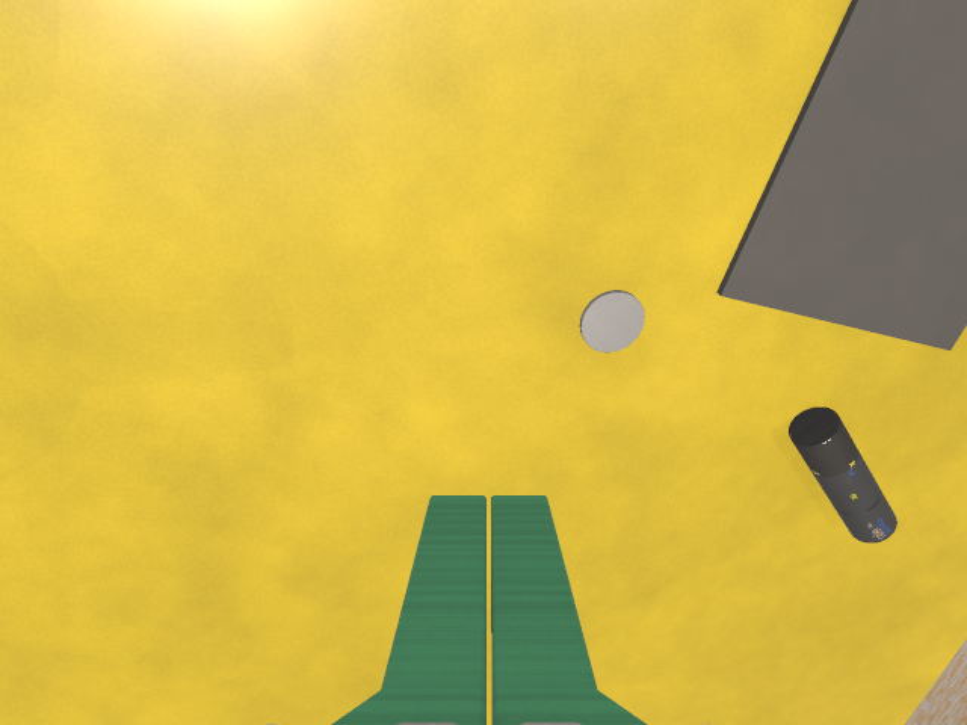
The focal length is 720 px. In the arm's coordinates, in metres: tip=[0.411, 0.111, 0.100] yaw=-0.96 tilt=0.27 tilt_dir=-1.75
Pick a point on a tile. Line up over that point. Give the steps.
Tile: at (872, 183)
Spot straight below the gripper: (415, 284)
Offset right in the image: about 0.145 m
Offset up in the image: about 0.023 m
Image right, in the arm's axes = (cos(yaw), sin(yaw)) = (cos(-0.96), sin(-0.96)) = (0.574, -0.819)
Image up, in the arm's axes = (-sin(yaw), cos(yaw)) = (0.819, 0.574)
Move = offset right * image right + offset up * image up = 0.145 * (0.574, -0.819) + 0.023 * (0.819, 0.574) = (0.102, -0.106) m
Target = tip + move = (0.411, 0.111) + (0.102, -0.106) = (0.513, 0.005) m
Length of the move = sqrt(0.102^2 + (-0.106)^2) = 0.147 m
Lined up to begin with (within 0.02 m)? 0.147 >= 0.02, so no
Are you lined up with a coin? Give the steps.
Coin: at (612, 320)
Spot straight below the gripper: (415, 284)
Offset right in the image: about 0.063 m
Offset up in the image: about -0.017 m
Image right, in the arm's axes = (cos(yaw), sin(yaw)) = (cos(-0.96), sin(-0.96)) = (0.574, -0.819)
Image up, in the arm's axes = (-sin(yaw), cos(yaw)) = (0.819, 0.574)
Move = offset right * image right + offset up * image up = 0.063 * (0.574, -0.819) + (-0.017) * (0.819, 0.574) = (0.022, -0.061) m
Target = tip + move = (0.411, 0.111) + (0.022, -0.061) = (0.433, 0.050) m
Length of the move = sqrt(0.022^2 + (-0.061)^2) = 0.065 m
Lined up (within 0.02 m)? 0.065 >= 0.02, so no
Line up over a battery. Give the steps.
Battery: at (842, 475)
Spot straight below the gripper: (415, 284)
Offset right in the image: about 0.150 m
Offset up in the image: about -0.081 m
Image right, in the arm's axes = (cos(yaw), sin(yaw)) = (cos(-0.96), sin(-0.96)) = (0.574, -0.819)
Image up, in the arm's axes = (-sin(yaw), cos(yaw)) = (0.819, 0.574)
Move = offset right * image right + offset up * image up = 0.150 * (0.574, -0.819) + (-0.081) * (0.819, 0.574) = (0.020, -0.169) m
Target = tip + move = (0.411, 0.111) + (0.020, -0.169) = (0.431, -0.058) m
Length of the move = sqrt(0.020^2 + (-0.169)^2) = 0.170 m
Lined up to begin with (within 0.02 m)? 0.170 >= 0.02, so no
